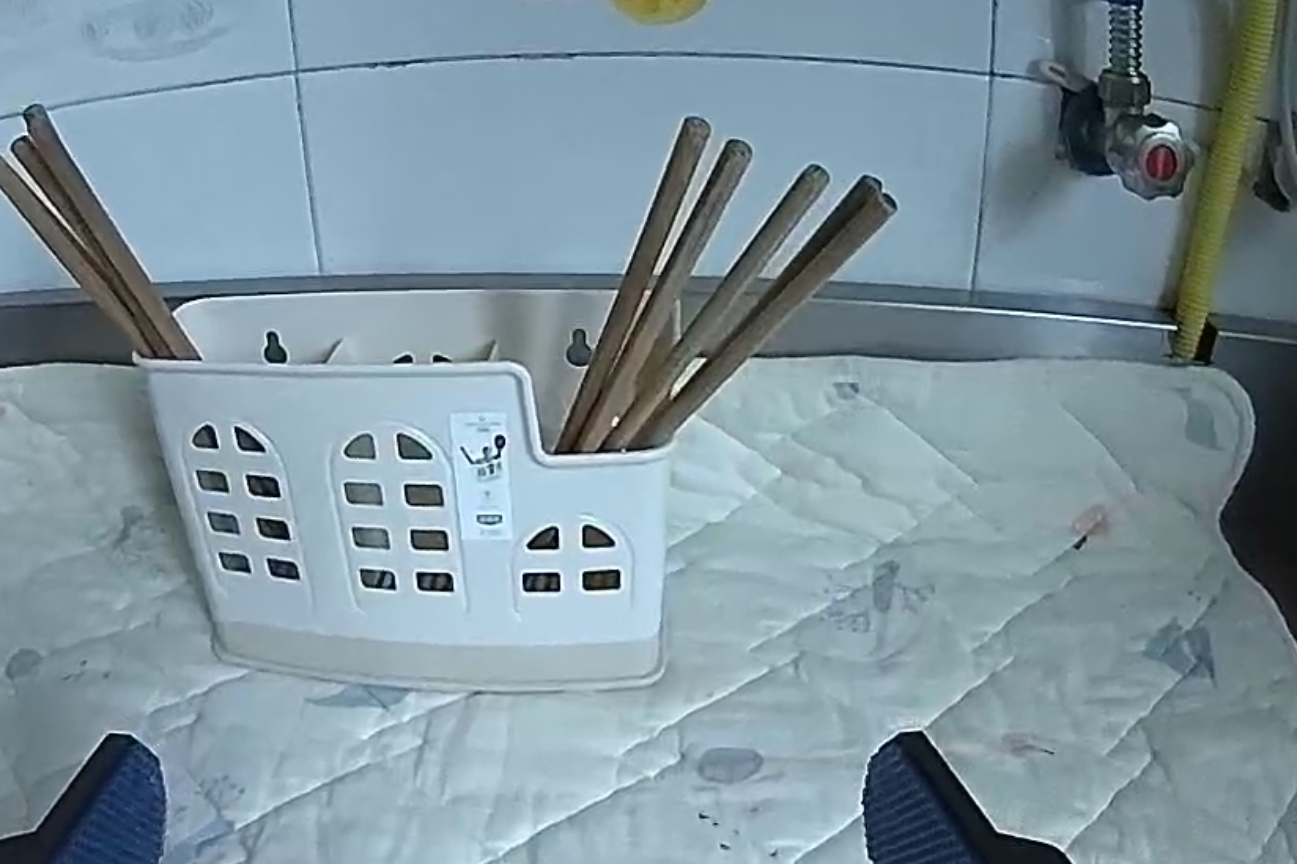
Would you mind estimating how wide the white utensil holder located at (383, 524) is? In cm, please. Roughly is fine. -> Around 19 cm.
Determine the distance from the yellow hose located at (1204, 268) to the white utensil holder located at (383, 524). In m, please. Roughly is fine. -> Around 0.41 m.
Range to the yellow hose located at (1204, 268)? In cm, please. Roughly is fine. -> Around 38 cm.
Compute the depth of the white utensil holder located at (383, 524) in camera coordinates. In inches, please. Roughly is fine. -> Around 14 in.
